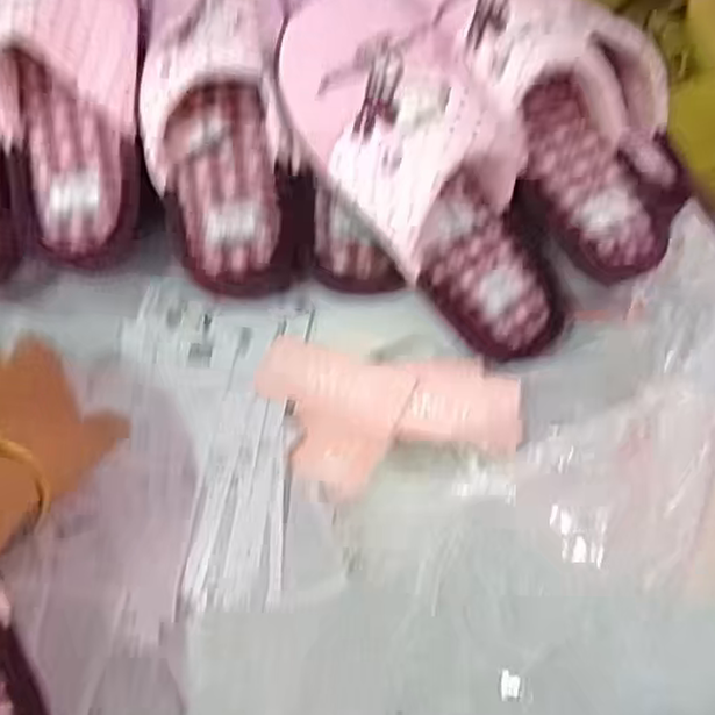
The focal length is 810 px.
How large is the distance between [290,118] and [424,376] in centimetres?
18.0

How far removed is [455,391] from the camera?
0.501 m

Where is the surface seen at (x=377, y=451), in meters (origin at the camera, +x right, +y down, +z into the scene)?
(0.012, 0.055, 0.476)

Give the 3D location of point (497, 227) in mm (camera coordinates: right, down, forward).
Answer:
(91, -85, 532)

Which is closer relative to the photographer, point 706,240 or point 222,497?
point 222,497

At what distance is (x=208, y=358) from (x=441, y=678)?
24.0 cm

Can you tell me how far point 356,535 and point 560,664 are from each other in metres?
0.124

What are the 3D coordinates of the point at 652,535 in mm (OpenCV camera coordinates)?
(153, 92, 420)

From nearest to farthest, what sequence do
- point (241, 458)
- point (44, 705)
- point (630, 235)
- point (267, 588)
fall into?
point (44, 705)
point (267, 588)
point (241, 458)
point (630, 235)

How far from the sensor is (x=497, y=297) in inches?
20.55

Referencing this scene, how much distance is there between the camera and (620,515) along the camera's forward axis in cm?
42.0

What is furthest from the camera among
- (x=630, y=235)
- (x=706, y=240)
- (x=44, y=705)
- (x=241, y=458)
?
(x=706, y=240)

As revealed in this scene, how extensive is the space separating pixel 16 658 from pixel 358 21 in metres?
0.400

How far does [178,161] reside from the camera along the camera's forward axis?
55.8 cm

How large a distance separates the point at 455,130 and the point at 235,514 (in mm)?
252

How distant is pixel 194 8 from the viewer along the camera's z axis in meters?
0.560

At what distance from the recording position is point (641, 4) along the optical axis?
1158mm

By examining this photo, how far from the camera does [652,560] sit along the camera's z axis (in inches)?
16.32

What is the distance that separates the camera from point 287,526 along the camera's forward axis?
0.454m

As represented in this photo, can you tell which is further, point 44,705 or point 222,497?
point 222,497

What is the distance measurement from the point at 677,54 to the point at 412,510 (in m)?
0.940

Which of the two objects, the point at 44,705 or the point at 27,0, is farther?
the point at 27,0

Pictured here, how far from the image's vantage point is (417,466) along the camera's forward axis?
46.5cm
